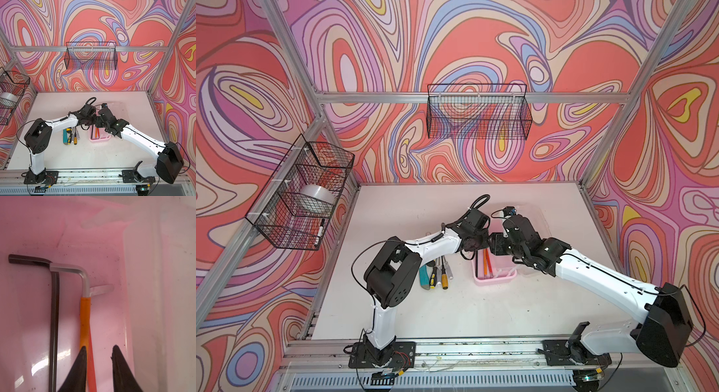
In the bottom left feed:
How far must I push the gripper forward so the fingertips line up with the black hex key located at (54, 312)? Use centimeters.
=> Approx. 4.2 centimetres.
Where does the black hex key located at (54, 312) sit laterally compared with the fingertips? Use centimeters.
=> Left by 4.8 centimetres.
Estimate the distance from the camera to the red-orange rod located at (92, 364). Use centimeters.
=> Approx. 15.7 centimetres.
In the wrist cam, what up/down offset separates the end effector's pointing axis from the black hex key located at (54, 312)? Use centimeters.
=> Up by 0.8 centimetres.
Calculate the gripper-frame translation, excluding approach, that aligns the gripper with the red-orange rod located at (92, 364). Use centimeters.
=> Left by 0.7 centimetres and down by 7.0 centimetres.
